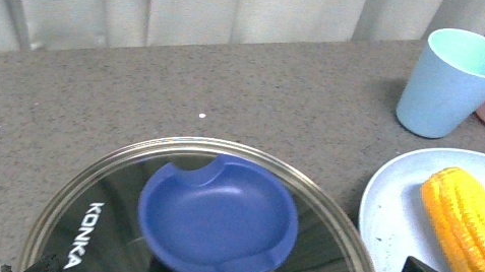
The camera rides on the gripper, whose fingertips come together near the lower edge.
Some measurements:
The left/right displacement of the corn at column 474, row 230 relative to the tool tip is 19 centimetres right.
The camera is separated from the corn at column 474, row 230 by 28 centimetres.
